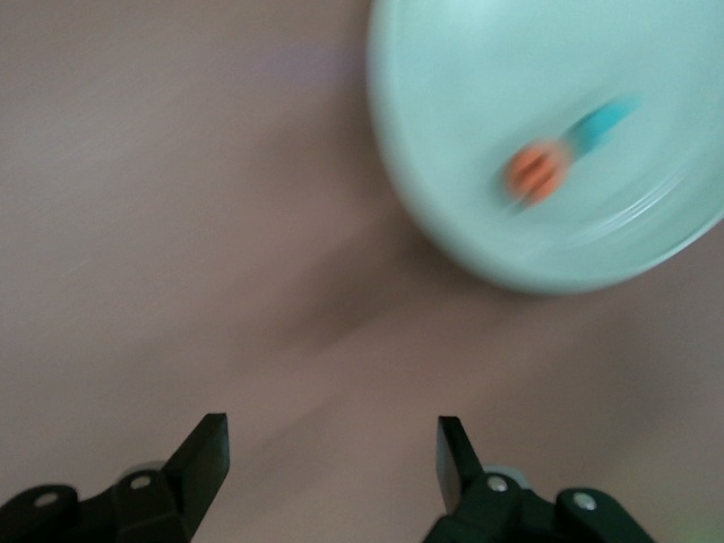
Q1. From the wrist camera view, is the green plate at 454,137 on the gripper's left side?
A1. No

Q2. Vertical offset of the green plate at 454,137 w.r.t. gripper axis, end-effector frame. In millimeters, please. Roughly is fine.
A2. 117 millimetres up in the tool frame.

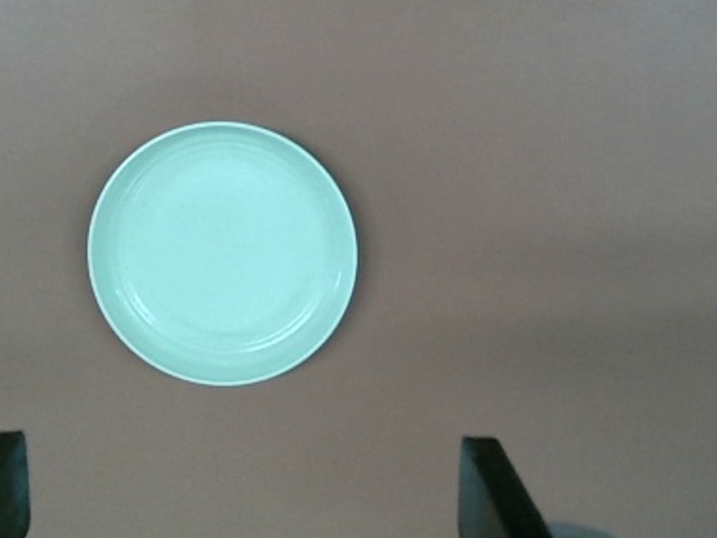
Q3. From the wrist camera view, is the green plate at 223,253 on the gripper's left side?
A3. Yes

